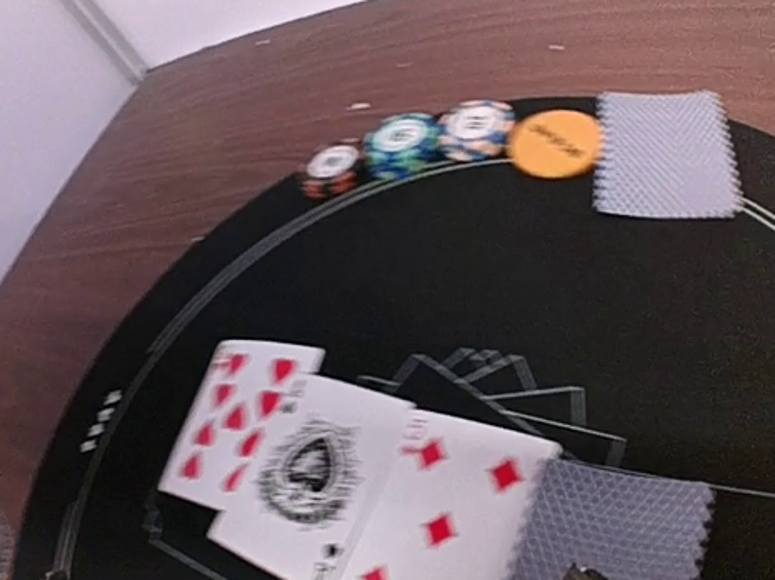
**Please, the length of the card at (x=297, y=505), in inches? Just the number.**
3.3

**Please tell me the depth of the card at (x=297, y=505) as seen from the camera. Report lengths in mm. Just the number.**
220

